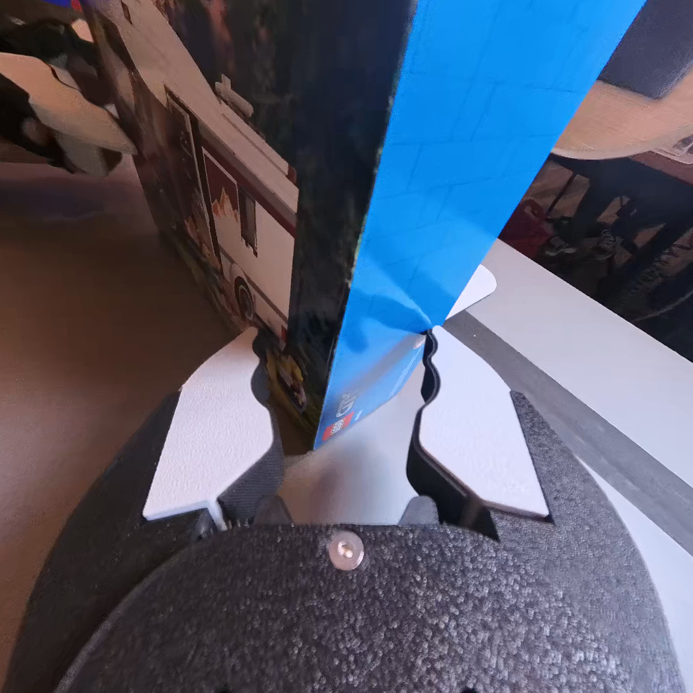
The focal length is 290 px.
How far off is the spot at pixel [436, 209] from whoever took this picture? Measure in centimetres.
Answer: 7.1 centimeters.
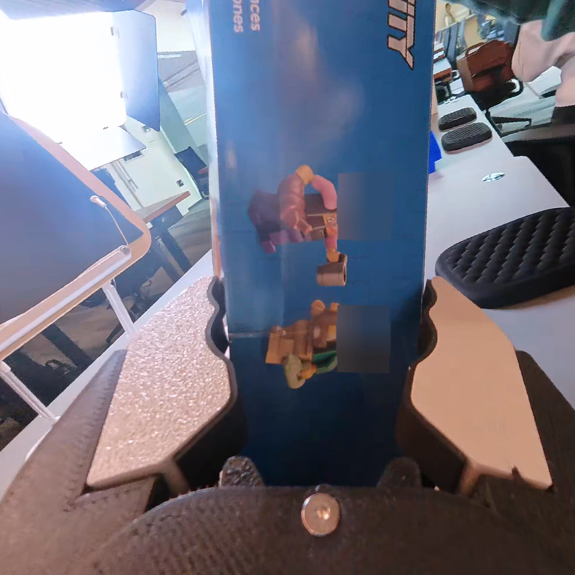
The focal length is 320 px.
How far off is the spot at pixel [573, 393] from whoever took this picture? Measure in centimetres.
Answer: 20.1 centimeters.
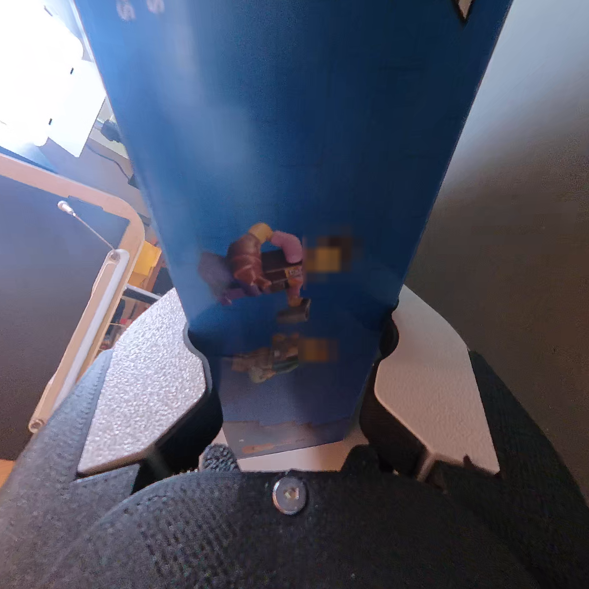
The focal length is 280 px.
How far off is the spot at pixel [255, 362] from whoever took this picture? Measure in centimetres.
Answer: 10.5 centimeters.
